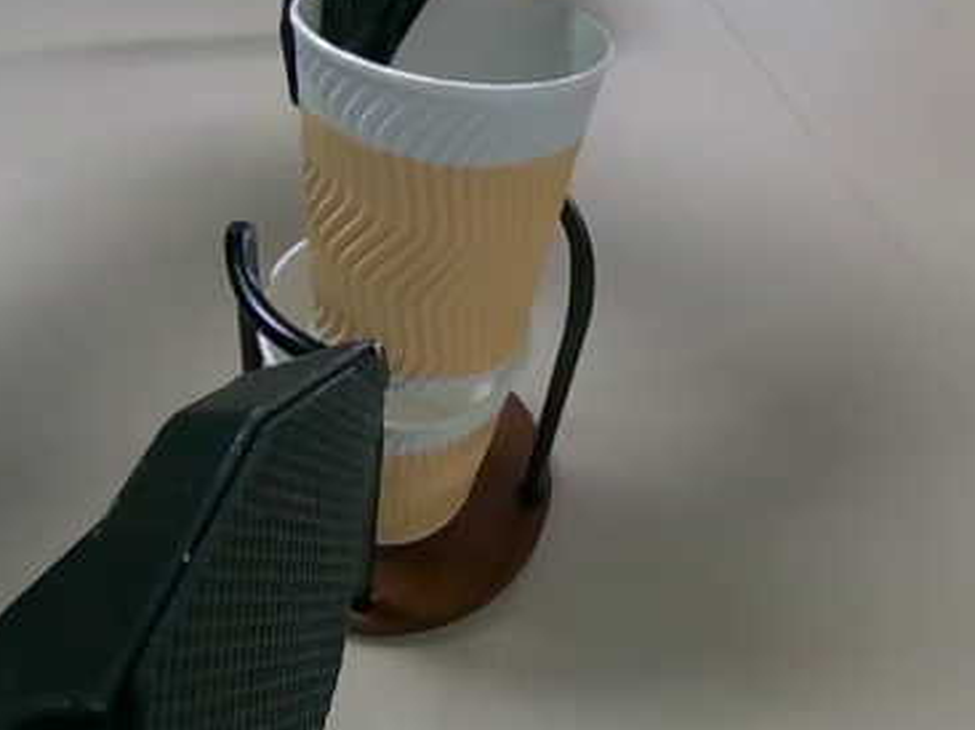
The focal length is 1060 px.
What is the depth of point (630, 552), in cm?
34.2
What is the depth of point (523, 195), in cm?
22.9
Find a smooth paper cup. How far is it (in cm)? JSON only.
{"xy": [438, 150], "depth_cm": 21.2}
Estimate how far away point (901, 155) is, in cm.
51.4
